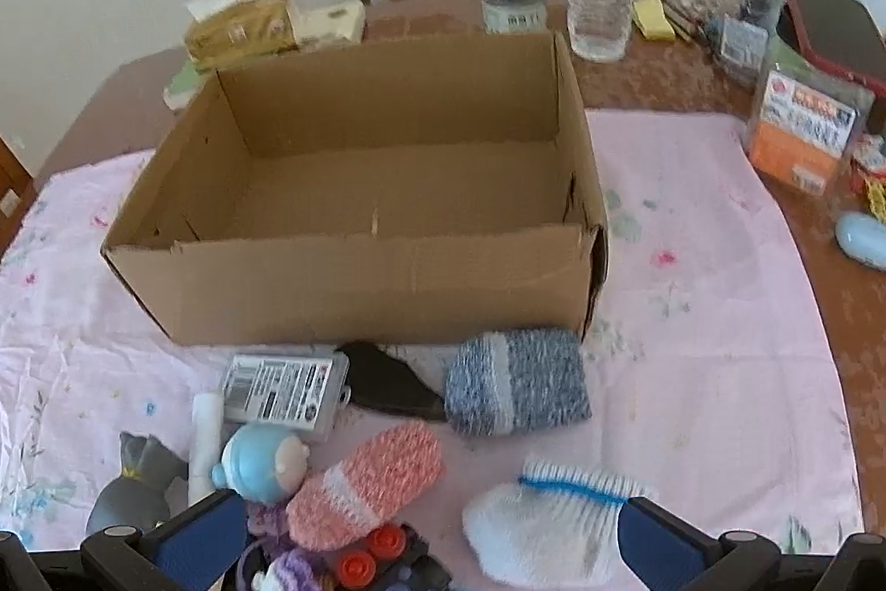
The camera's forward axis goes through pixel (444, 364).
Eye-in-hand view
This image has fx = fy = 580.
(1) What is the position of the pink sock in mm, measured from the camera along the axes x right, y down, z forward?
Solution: (-22, 49, 265)
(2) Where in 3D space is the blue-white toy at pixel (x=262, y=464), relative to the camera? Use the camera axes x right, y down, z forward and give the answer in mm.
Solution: (-91, 52, 293)
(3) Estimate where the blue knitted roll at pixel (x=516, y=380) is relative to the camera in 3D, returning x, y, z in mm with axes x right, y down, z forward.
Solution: (43, 8, 304)
